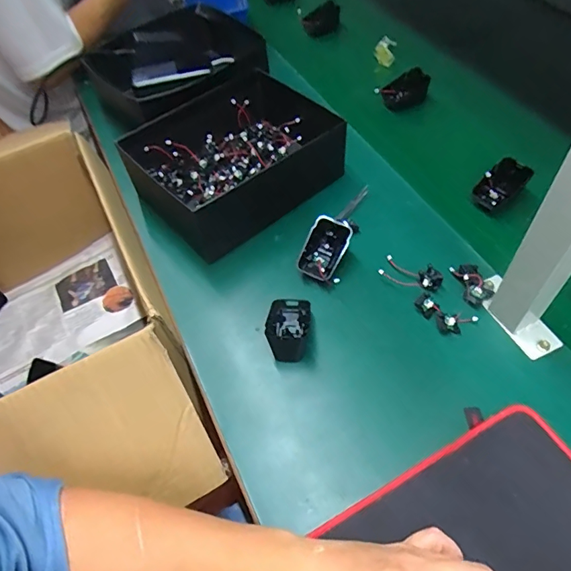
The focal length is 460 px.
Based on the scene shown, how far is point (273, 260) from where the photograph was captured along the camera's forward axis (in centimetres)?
56.6

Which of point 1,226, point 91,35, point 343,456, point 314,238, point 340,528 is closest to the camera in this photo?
point 340,528

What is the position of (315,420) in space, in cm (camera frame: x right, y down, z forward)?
(2.9, 13.2, 45.6)

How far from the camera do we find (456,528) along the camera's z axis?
0.393m

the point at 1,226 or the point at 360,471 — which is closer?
the point at 360,471

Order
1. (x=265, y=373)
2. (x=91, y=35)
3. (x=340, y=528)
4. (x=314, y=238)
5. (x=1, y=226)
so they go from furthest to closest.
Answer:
(x=91, y=35) → (x=1, y=226) → (x=314, y=238) → (x=265, y=373) → (x=340, y=528)

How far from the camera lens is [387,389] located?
1.543ft

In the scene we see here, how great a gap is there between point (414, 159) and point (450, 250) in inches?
9.80

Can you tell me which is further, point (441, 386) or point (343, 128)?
point (343, 128)

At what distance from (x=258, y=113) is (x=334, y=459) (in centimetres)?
48.5

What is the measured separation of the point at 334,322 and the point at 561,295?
239 millimetres

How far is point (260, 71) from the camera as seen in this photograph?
2.147 ft

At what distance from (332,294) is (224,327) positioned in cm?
12.9

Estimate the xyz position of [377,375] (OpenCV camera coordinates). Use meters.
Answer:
(0.095, 0.093, 0.479)

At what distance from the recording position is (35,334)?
0.712 meters

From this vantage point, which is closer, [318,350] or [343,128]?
[318,350]

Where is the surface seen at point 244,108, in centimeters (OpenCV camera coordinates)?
(-5.9, -25.4, 66.5)

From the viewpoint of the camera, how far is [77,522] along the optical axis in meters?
0.356

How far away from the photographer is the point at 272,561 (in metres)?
0.335

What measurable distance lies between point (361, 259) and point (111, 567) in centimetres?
37.9

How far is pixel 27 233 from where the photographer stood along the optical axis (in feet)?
2.245

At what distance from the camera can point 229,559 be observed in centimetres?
33.5

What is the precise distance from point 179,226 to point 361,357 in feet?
0.832
